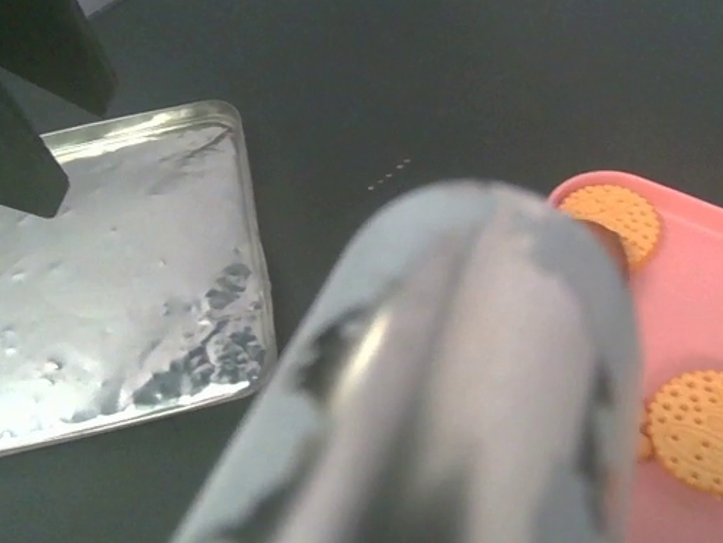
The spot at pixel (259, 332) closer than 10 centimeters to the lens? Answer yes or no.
no
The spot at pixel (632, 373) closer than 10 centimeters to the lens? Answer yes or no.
no
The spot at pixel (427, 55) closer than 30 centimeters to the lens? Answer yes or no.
no
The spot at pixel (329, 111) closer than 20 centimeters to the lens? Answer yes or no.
no
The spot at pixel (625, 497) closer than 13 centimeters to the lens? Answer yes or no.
no
